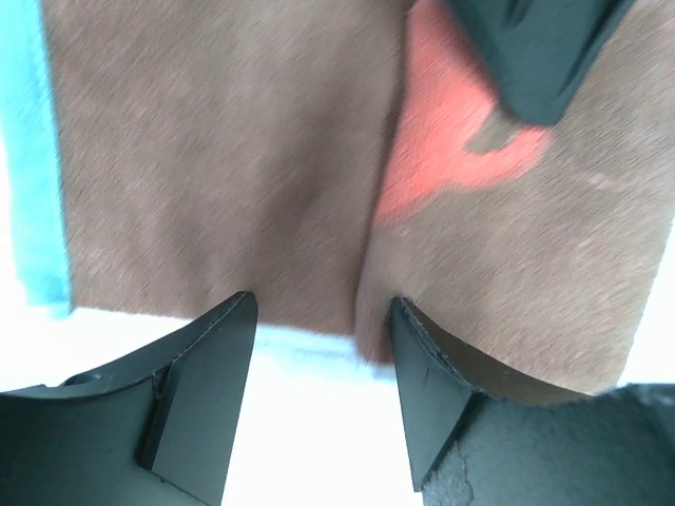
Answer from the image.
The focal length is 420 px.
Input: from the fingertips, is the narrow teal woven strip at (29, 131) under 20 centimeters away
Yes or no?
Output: Yes.
